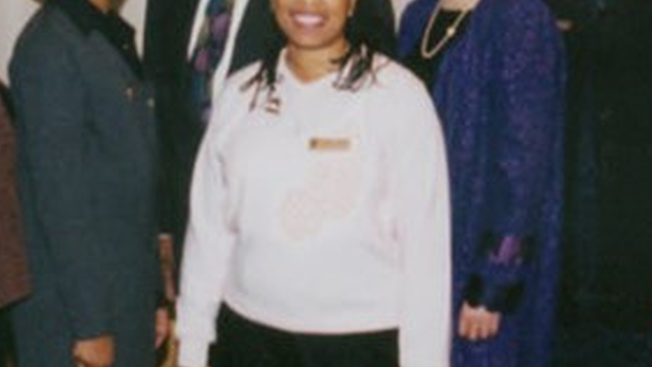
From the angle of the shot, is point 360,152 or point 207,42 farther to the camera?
point 207,42

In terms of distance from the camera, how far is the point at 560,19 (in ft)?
8.55

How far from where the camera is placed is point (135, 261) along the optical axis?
2378 millimetres

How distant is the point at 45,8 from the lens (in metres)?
2.32

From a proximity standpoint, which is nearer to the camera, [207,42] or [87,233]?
[87,233]

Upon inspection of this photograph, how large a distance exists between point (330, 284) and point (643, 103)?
33.0 inches

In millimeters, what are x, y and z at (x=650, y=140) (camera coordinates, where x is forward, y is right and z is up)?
(2469, 694, 94)

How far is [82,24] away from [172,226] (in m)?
0.64

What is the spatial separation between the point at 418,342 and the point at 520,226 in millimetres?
347

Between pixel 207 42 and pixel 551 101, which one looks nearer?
pixel 551 101

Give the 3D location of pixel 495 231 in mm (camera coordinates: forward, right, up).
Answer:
(2294, 336, -93)

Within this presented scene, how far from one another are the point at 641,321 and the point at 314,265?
856 millimetres

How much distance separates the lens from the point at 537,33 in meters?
2.32

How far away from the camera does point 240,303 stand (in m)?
2.20

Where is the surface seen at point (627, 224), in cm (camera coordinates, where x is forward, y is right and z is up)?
(249, 65, -9)

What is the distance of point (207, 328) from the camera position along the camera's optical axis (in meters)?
2.24

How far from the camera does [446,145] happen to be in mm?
2335

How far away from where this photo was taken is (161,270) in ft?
8.28

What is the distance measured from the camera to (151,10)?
114 inches

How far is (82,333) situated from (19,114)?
46 centimetres

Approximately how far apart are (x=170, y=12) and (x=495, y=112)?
962 millimetres
